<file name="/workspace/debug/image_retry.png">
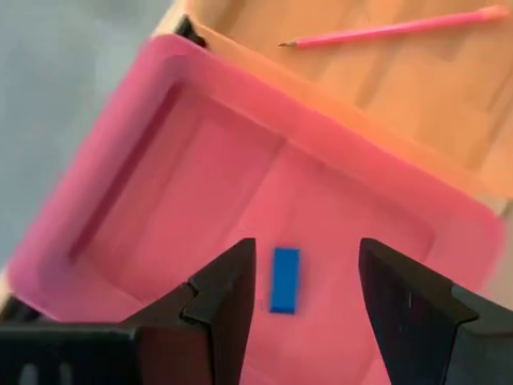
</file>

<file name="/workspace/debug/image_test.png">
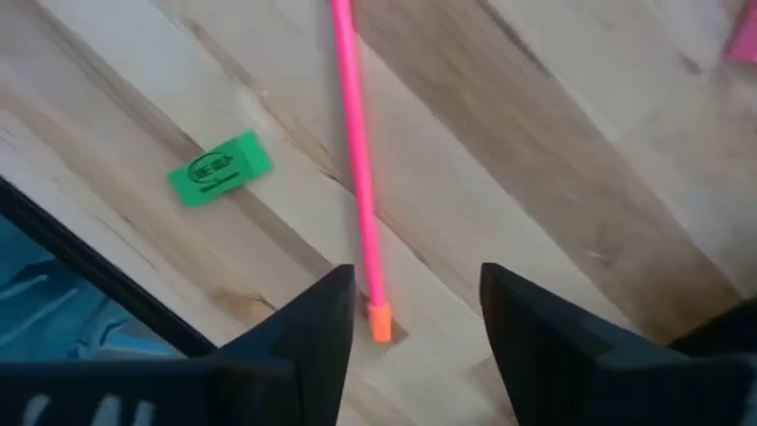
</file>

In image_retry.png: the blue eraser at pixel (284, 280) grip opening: 0.020 m
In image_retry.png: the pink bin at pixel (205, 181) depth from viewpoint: 0.275 m
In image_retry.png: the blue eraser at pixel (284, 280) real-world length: 0.048 m
